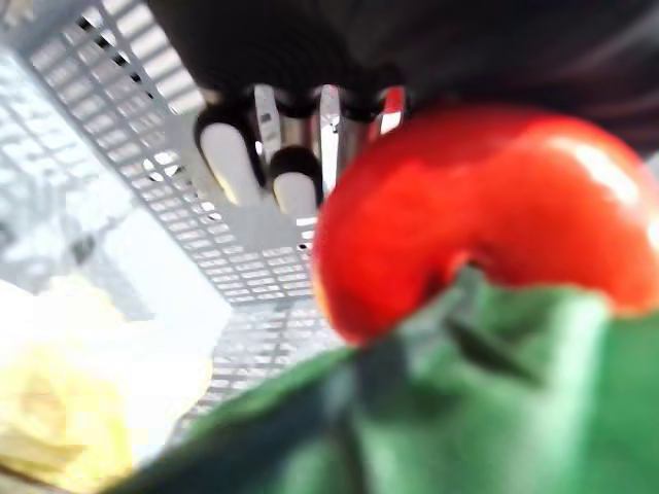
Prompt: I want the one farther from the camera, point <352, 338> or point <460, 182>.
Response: point <352, 338>

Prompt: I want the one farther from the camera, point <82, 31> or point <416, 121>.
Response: point <82, 31>

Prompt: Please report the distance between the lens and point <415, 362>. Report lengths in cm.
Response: 6.3

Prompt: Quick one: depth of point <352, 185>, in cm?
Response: 7.0

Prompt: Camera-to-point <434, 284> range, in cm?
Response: 7.2

